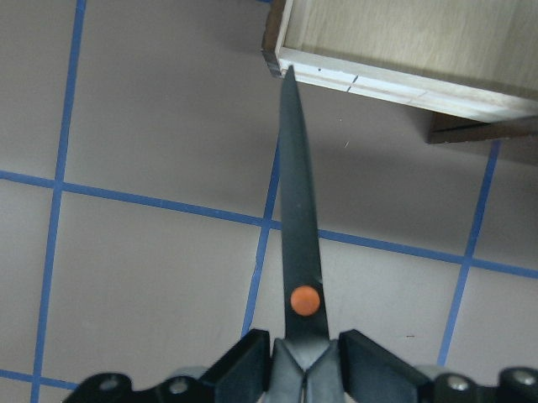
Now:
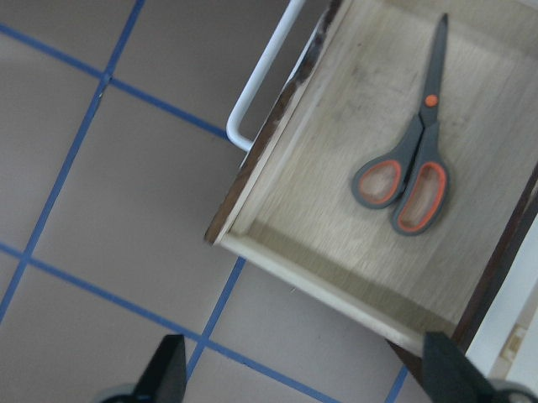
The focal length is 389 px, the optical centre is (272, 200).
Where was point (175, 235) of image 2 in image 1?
[209, 118]
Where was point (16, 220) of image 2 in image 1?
[36, 147]
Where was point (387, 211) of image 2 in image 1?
out of view
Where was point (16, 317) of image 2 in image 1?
[67, 250]
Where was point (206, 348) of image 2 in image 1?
[271, 231]
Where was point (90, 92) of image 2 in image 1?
out of view
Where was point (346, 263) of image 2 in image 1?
[416, 60]
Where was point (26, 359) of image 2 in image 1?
[91, 290]
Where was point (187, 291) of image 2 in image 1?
[238, 176]
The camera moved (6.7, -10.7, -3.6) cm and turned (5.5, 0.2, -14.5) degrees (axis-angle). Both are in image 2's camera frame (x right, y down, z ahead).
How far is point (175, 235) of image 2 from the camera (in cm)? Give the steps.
Same point in image 1: (209, 118)
Lens distortion: small
With the camera's turn undone = (209, 118) rotated by (-5.5, -0.2, 14.5) degrees = (226, 143)
Shift in y = 143 − 235 = -92 px
Pixels from centre = 143 − 200 = -57 px
Depth = (focal length × move down − pixels from centre × move ahead) ÷ shift = (389 × (-10.7) − (-57) × (-3.6)) ÷ (-92) = (-4162.3 − 205.2) ÷ (-92) = -4367.5 ÷ (-92) = 47.5 cm
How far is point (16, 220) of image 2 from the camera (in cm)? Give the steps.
Same point in image 1: (36, 147)
Lens distortion: small
With the camera's turn undone = (36, 147) rotated by (-5.5, -0.2, 14.5) degrees = (54, 128)
Shift in y = 128 − 220 = -92 px
Pixels from centre = 128 − 200 = -72 px
Depth = (focal length × move down − pixels from centre × move ahead) ÷ shift = (389 × (-10.7) − (-72) × (-3.6)) ÷ (-92) = (-4162.3 − 259.2) ÷ (-92) = -4421.5 ÷ (-92) = 48.1 cm
